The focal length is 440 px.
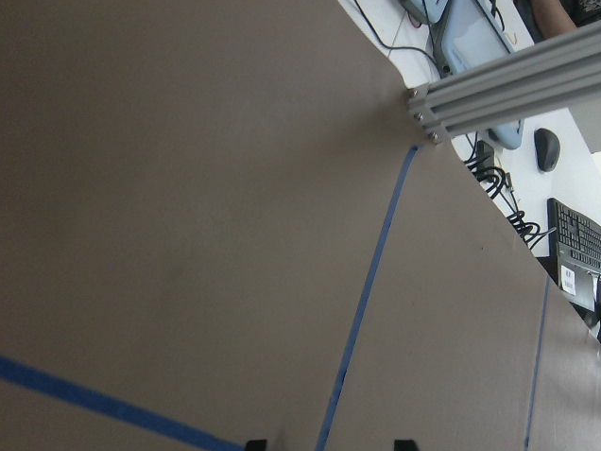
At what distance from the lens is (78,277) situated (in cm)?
24.1

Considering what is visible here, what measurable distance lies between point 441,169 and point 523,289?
0.258 meters

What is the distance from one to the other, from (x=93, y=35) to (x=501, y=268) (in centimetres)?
55.4

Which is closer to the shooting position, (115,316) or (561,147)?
(115,316)

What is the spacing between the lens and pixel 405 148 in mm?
475

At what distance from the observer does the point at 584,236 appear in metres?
1.146

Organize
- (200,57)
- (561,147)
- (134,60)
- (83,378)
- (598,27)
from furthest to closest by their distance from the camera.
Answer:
1. (561,147)
2. (598,27)
3. (200,57)
4. (134,60)
5. (83,378)

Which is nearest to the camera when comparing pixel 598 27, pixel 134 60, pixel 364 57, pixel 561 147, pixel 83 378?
pixel 83 378

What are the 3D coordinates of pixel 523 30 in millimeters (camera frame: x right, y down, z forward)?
(541, -474, 1066)

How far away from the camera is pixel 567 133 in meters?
1.213

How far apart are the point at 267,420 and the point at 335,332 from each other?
91 millimetres

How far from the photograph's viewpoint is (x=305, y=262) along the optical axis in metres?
0.354

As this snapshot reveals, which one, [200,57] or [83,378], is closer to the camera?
[83,378]

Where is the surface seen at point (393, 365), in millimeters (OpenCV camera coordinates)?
(88, 132, 414)

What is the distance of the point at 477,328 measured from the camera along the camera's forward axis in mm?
540

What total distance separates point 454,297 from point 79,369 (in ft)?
1.329

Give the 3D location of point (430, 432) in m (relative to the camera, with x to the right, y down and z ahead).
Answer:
(0.133, 0.212, 0.448)

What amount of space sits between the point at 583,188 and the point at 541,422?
2.822 feet

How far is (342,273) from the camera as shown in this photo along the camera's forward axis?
0.381 metres

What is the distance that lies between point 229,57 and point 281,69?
0.051 metres

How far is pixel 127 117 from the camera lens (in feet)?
0.890

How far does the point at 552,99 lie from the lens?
0.401 metres

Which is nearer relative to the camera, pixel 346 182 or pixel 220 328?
pixel 220 328
